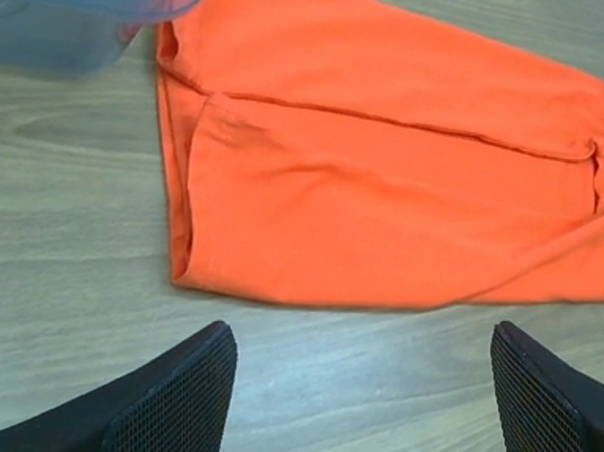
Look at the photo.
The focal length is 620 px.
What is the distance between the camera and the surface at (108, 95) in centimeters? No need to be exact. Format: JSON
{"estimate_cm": 34}
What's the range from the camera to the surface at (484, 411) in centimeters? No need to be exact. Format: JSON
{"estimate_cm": 36}
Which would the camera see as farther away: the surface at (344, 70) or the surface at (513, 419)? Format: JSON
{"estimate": "surface at (344, 70)"}
